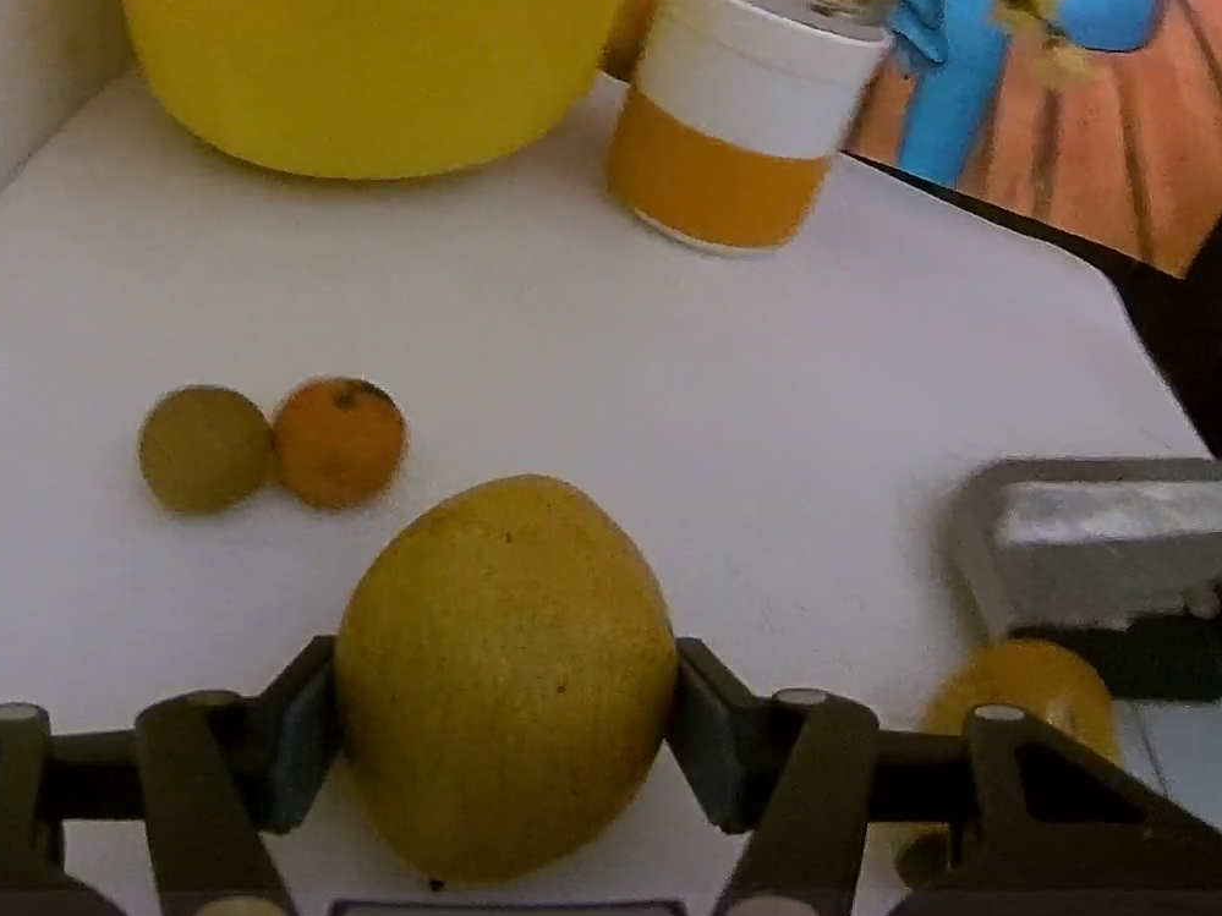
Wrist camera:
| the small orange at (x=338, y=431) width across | 2.8 cm |
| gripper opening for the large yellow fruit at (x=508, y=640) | 5.1 cm |
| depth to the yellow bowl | 23.0 cm |
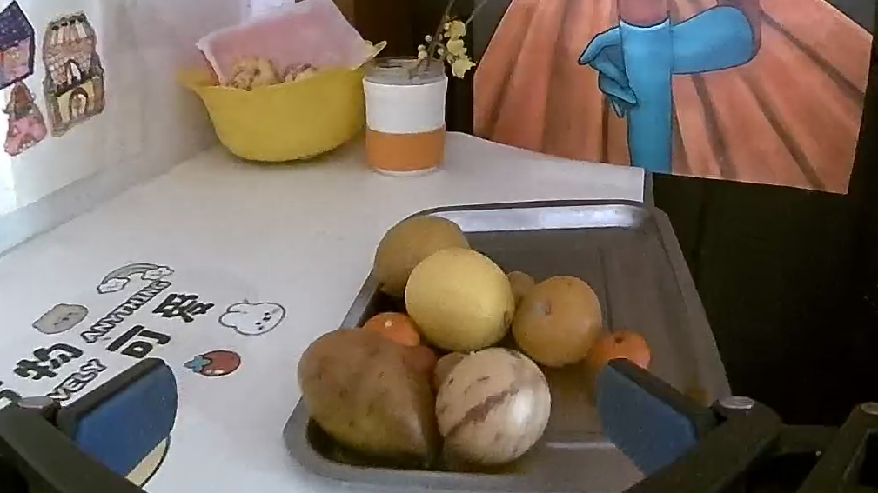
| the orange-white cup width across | 7.7 cm |
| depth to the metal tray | 44.6 cm |
